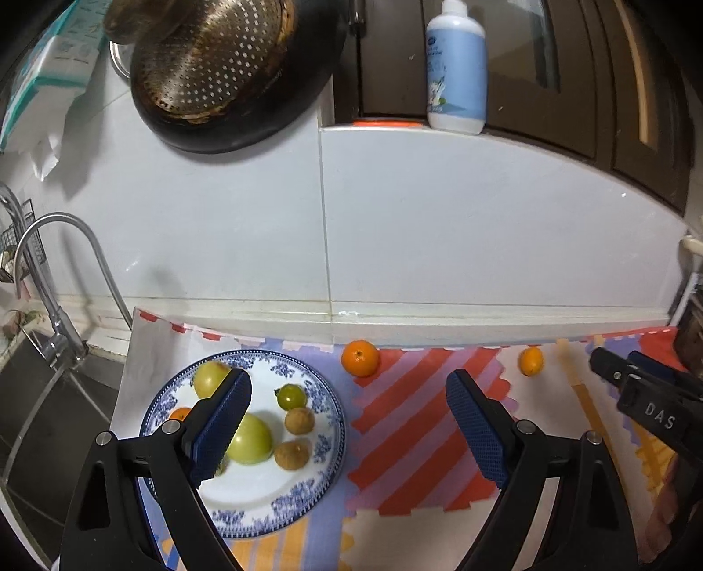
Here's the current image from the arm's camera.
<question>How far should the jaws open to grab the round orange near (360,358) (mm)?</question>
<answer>43 mm</answer>
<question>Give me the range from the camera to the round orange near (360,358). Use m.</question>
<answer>0.277 m or so.</answer>
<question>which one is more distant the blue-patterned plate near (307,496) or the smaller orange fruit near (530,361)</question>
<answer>I think the smaller orange fruit.</answer>
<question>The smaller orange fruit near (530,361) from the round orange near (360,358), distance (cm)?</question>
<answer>I get 20.5 cm.</answer>
